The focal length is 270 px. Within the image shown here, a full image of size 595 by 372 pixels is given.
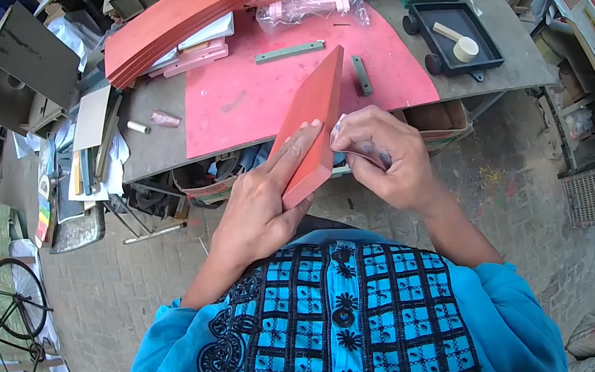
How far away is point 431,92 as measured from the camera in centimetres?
55.8

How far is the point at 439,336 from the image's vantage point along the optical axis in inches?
6.53

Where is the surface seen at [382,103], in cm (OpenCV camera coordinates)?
(19.4, -18.9, 56.9)

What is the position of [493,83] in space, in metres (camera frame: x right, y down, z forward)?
(0.544, -0.280, 0.549)

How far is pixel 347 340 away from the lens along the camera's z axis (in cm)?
18.4

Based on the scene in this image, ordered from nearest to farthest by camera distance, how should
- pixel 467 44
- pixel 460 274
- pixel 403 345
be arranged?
pixel 403 345, pixel 460 274, pixel 467 44

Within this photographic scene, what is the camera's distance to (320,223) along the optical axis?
613 millimetres

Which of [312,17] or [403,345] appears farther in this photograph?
[312,17]

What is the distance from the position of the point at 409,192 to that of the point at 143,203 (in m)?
1.330

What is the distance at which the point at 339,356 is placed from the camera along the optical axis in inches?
6.72

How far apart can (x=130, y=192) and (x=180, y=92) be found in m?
0.955

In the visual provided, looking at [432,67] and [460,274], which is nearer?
[460,274]

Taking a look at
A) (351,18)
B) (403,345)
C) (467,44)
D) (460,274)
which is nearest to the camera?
(403,345)

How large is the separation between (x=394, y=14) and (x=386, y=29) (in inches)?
3.17

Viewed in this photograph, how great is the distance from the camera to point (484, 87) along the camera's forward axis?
55.2cm

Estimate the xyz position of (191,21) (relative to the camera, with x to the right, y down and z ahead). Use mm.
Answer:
(-264, -379, 505)

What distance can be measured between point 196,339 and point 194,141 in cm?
50.2

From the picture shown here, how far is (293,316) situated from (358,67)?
55.9 centimetres

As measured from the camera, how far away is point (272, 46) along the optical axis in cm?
62.9

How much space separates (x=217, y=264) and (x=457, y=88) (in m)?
0.663

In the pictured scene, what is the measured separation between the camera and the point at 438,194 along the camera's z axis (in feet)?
0.765

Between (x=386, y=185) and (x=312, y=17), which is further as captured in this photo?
(x=312, y=17)

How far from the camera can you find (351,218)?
124.1 centimetres
